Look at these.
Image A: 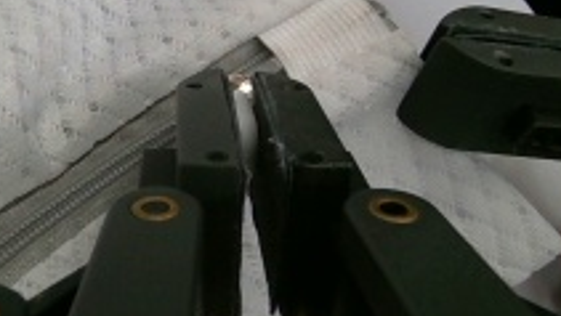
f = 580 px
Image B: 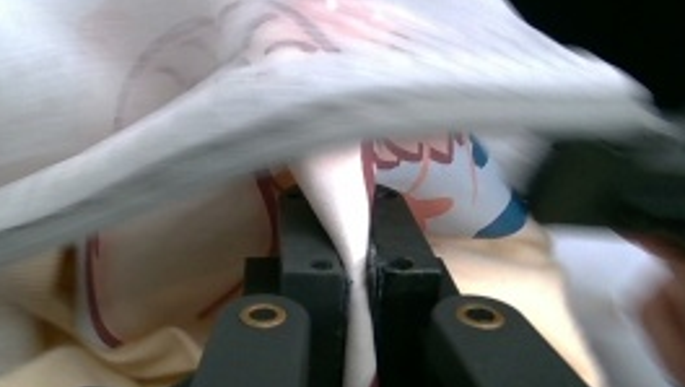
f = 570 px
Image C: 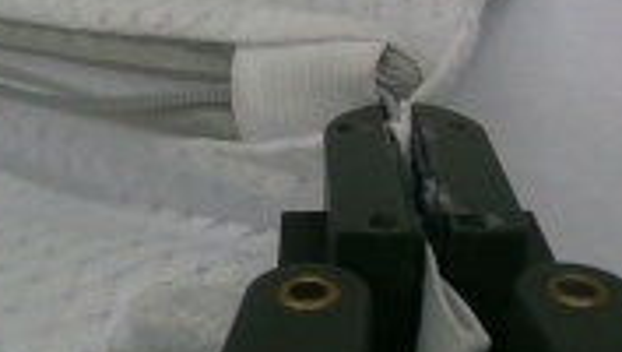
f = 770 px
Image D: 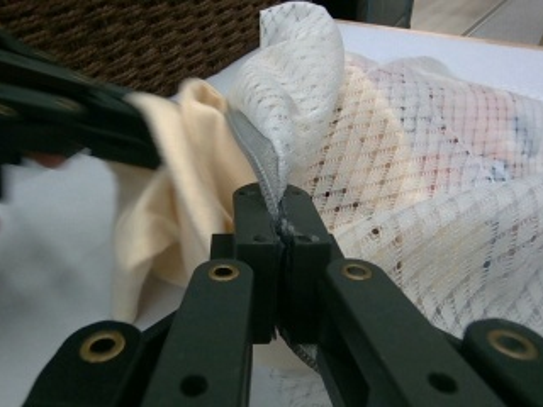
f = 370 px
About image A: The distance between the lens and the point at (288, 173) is 3.2 inches.
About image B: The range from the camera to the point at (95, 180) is 3.6 inches.
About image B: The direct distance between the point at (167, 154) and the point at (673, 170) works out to 5.3 inches.
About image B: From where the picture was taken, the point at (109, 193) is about 3.6 inches away.
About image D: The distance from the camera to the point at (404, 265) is 5.0 inches.
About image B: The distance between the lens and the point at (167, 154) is 3.5 inches.
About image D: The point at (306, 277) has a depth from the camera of 3.2 inches.
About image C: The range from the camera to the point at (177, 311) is 5.5 inches.
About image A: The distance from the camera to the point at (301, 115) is 3.8 inches.
